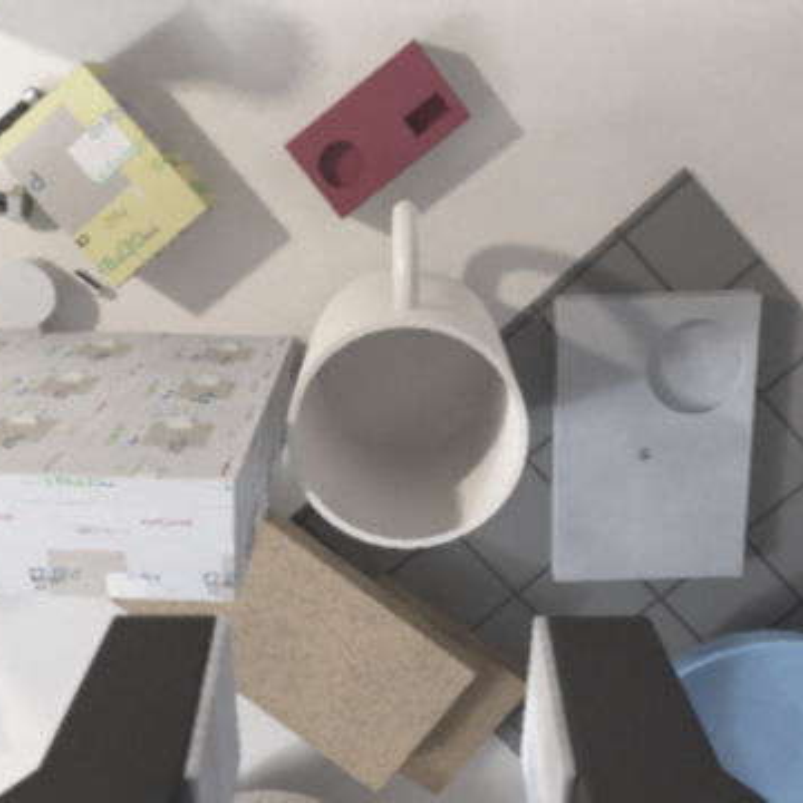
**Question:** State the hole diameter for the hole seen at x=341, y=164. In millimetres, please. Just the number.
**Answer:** 21

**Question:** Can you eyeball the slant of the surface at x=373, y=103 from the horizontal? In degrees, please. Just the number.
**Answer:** 0

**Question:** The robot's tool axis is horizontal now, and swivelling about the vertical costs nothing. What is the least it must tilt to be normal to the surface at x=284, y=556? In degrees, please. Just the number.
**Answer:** 82

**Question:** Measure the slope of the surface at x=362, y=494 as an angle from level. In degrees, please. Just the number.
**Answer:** 90

